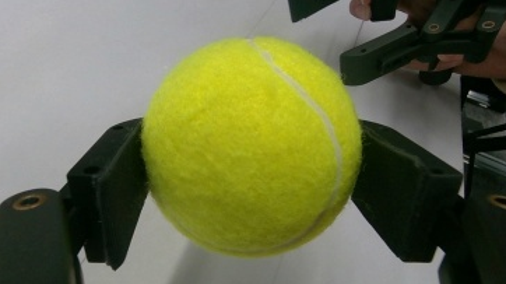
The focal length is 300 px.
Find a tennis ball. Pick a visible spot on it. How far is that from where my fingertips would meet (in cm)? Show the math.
Where the fingertips would meet: pixel (241, 153), depth ≈ 10.8 cm
Tennis ball: pixel (250, 135), depth ≈ 6.1 cm
Ahead = object depth − fingertip depth = 6.1 − 10.8 = -4.7 cm
Right of the fingertips ≈ 0.0 cm
Down from the fingertips ≈ -0.2 cm
Total distance = √(ahead² + right² + down²) = √((-4.7)² + 0.0² + (-0.2)²) = 4.7 cm
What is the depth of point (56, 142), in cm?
18.3
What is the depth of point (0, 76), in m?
0.202
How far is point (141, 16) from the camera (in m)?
0.265
